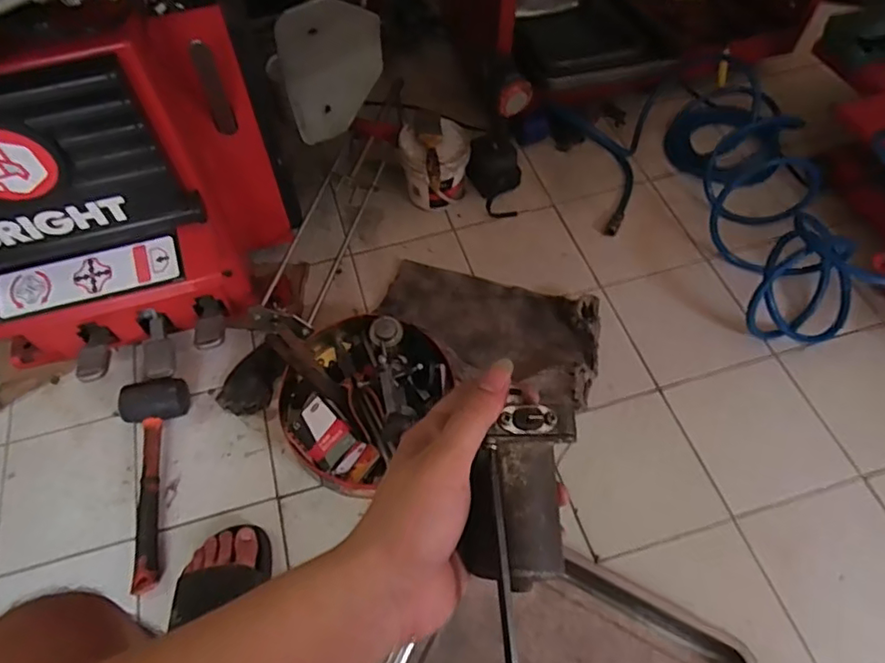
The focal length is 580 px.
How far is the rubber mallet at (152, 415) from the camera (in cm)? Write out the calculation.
Endpoints: (153, 378), (153, 588)
Real span ≈ 30.4 cm
Span in the image = 588 − 378 = 210 px
Distance = focal length × real span / span in the image = 580 × 30.4 / 210 = 84.0 cm
